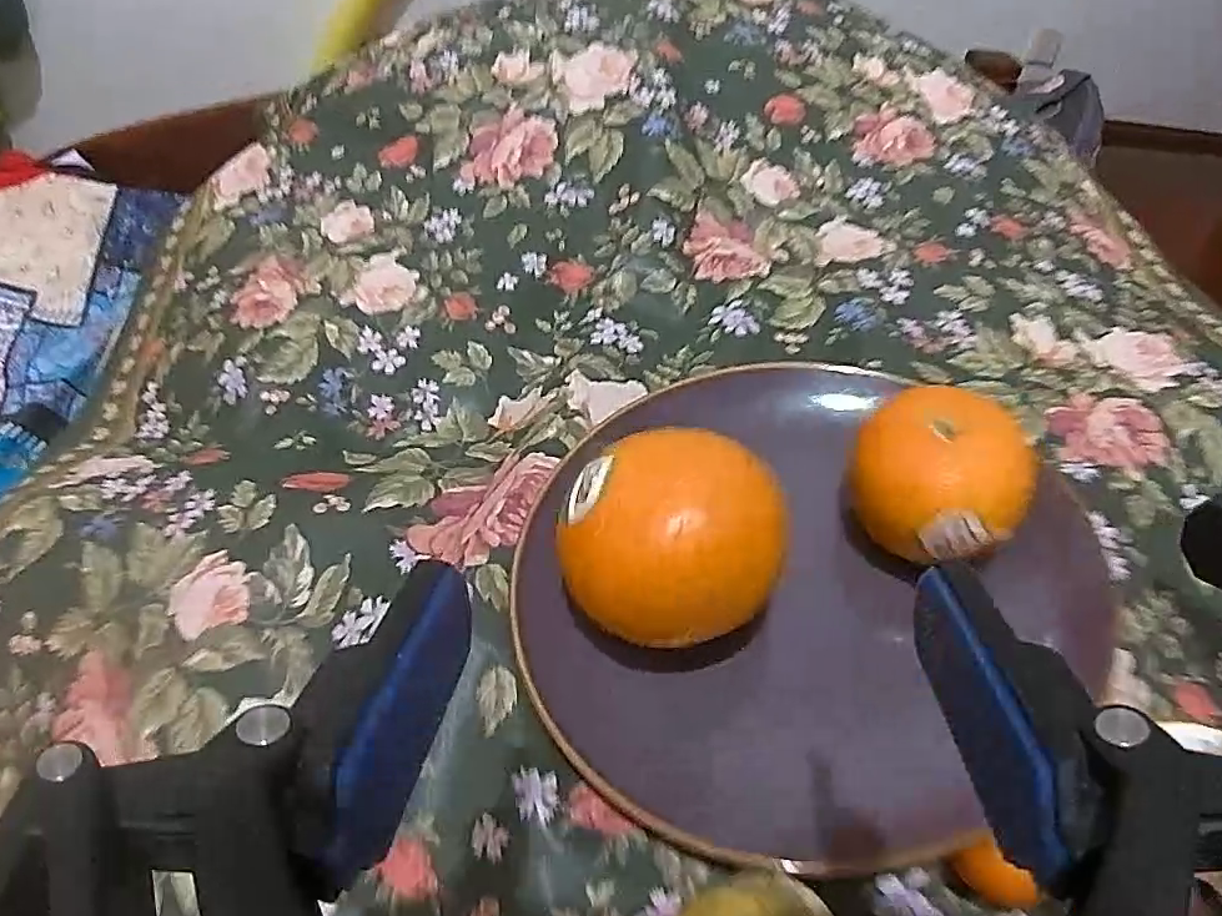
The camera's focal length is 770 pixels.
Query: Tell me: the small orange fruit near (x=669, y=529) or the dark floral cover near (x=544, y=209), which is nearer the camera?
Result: The small orange fruit is closer.
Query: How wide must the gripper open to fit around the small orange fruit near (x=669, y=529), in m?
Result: Close to 0.064 metres.
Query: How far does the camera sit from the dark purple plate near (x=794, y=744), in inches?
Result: Estimated at 8.0 inches.
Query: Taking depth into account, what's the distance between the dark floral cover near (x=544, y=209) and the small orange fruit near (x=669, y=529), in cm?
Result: approx 27.0 centimetres
